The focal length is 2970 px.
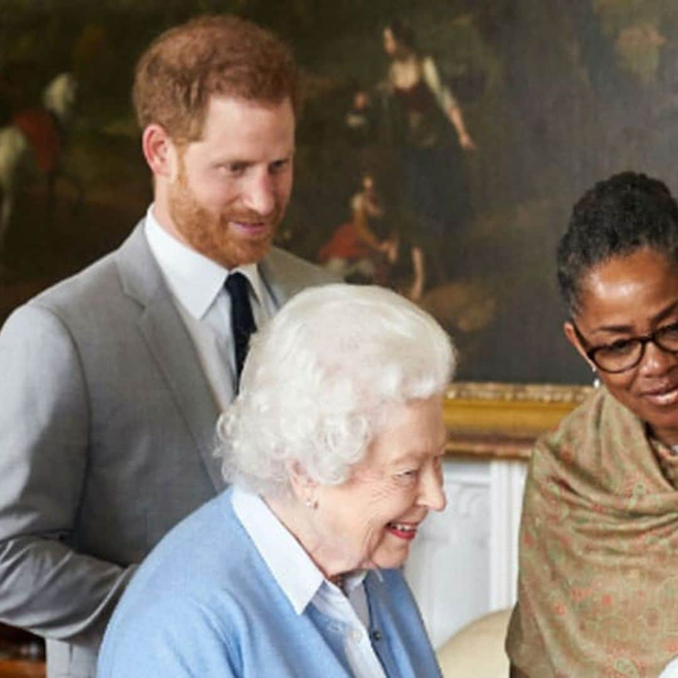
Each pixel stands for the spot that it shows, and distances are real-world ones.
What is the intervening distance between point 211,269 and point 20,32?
5.04m

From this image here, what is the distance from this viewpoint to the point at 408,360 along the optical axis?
466 centimetres

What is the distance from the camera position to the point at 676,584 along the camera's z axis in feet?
18.5

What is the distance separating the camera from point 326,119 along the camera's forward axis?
34.0 ft

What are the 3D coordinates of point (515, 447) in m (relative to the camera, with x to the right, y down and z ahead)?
(0.59, 0.36, 9.97)

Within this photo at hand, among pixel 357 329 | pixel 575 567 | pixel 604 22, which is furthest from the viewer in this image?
pixel 604 22

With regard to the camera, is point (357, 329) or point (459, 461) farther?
point (459, 461)

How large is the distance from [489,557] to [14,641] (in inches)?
80.6

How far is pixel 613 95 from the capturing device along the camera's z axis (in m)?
9.63

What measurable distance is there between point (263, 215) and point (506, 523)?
4.21 metres

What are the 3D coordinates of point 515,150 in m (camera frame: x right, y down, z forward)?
(0.59, -0.63, 9.91)

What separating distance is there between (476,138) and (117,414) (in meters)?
4.23

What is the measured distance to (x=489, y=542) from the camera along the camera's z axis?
10.3 m

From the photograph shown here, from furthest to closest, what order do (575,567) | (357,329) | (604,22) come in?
(604,22) → (575,567) → (357,329)

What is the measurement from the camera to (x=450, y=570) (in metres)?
10.5

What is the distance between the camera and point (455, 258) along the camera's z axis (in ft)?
33.2

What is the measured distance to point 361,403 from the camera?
4619 millimetres

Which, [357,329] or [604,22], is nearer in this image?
[357,329]

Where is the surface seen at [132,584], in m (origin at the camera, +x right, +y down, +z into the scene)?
(-0.33, 0.39, 4.70)

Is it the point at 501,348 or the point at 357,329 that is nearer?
the point at 357,329

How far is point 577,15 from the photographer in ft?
31.7

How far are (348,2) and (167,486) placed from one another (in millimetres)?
4542

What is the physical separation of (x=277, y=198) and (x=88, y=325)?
0.50m
